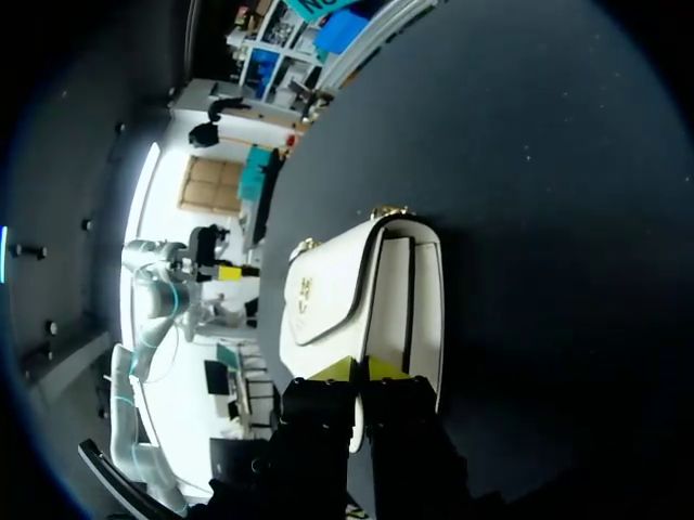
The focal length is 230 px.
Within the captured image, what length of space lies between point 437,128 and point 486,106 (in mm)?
50

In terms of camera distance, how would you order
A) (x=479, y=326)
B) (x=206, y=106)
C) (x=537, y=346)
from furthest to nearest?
(x=206, y=106) → (x=479, y=326) → (x=537, y=346)

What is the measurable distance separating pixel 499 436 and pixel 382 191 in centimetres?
22.5

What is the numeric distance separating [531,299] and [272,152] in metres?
1.657

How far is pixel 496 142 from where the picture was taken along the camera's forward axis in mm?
115

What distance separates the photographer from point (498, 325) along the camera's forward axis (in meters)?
0.107

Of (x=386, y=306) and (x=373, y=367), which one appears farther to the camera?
(x=386, y=306)

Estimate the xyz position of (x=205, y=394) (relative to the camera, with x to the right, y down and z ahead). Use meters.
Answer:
(-2.180, 1.780, 2.359)

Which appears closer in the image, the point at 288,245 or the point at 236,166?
the point at 288,245

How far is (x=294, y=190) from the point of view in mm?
550

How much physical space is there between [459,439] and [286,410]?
0.115 meters

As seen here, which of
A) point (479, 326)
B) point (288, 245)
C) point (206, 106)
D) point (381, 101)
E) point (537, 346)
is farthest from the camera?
point (206, 106)

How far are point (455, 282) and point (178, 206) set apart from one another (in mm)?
3526

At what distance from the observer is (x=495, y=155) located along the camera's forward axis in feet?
0.382

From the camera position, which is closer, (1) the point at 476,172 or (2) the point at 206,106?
(1) the point at 476,172

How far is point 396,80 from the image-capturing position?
22.1 cm

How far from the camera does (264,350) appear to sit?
655 mm

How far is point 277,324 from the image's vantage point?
0.515m

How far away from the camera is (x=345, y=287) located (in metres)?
0.135

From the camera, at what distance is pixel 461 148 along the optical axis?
14.0 centimetres

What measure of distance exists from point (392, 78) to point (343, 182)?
17.0 centimetres

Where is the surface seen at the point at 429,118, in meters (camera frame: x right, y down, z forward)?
(0.064, -0.137, 0.168)

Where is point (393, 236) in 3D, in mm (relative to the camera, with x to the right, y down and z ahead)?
(21, -20, 141)
